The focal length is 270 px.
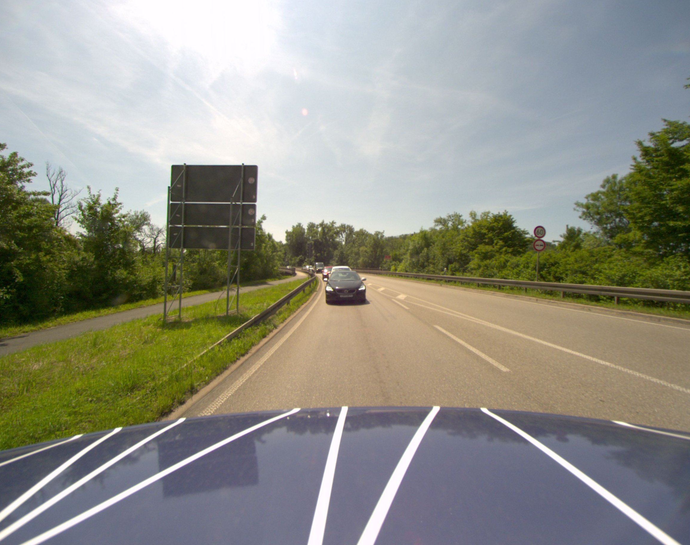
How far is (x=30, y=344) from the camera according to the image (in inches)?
310

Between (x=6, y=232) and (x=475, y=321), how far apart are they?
16.8m

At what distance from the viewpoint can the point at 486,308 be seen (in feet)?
33.3

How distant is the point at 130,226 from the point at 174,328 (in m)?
10.7

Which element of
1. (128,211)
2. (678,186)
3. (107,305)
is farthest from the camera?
(128,211)

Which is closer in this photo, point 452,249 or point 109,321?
point 109,321

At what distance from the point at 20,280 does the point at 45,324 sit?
166 cm

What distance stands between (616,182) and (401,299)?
36.3 metres

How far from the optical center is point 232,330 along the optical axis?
275 inches

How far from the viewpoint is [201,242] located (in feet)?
29.8

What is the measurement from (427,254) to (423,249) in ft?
7.87

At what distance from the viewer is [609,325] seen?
7120 mm

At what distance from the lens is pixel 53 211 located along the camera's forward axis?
11.2m

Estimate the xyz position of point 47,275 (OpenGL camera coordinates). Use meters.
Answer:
(-11.59, -0.10, -10.57)

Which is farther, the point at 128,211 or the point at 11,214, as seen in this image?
the point at 128,211

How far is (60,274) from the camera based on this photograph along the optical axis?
10.5 m

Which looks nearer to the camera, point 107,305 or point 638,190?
point 638,190

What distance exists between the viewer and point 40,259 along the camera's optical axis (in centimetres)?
1000

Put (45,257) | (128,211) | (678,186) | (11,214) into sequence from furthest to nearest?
1. (128,211)
2. (45,257)
3. (11,214)
4. (678,186)

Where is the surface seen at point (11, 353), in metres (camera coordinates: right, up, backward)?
(-8.86, -2.15, -7.22)

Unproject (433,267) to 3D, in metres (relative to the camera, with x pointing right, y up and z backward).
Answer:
(9.24, 0.49, -28.34)

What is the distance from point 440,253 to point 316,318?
893 inches

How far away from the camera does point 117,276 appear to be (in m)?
12.7
